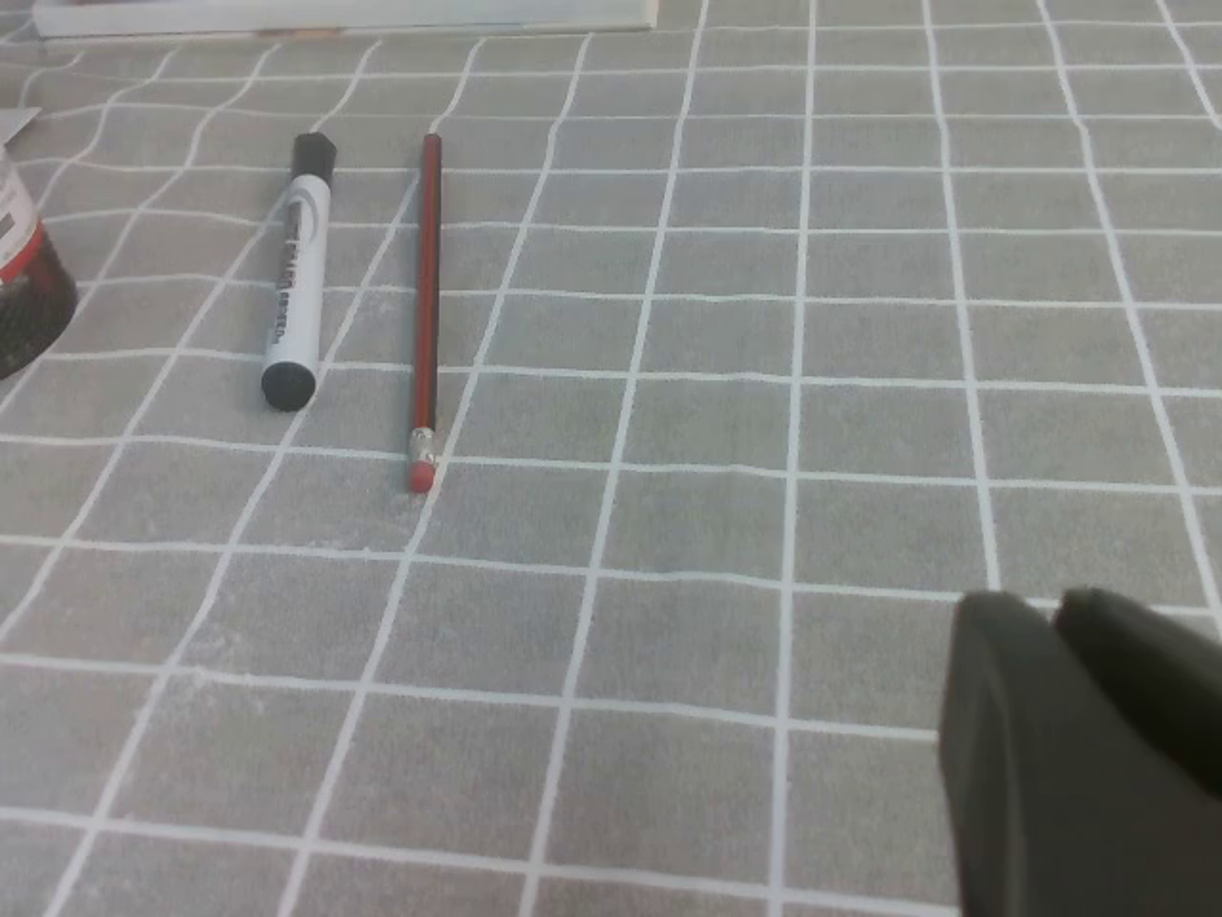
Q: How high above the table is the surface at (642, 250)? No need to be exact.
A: It's 0 mm up.
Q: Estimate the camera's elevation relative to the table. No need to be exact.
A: The camera is at 217 mm.
